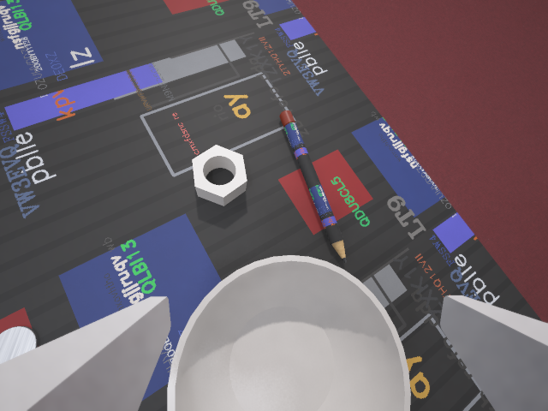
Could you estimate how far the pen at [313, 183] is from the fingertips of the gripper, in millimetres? roughly 115 mm
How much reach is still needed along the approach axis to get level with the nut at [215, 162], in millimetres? roughly 107 mm
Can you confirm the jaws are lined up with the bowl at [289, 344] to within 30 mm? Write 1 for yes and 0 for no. 0
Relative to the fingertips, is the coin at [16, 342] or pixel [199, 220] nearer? pixel [199, 220]
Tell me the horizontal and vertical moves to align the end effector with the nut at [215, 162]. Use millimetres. left by 49 mm, up by 40 mm
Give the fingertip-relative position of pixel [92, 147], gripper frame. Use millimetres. left by 130 mm, up by 49 mm, forward by 109 mm
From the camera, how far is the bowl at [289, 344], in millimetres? roughly 156 mm
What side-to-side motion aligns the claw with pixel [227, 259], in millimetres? left by 39 mm
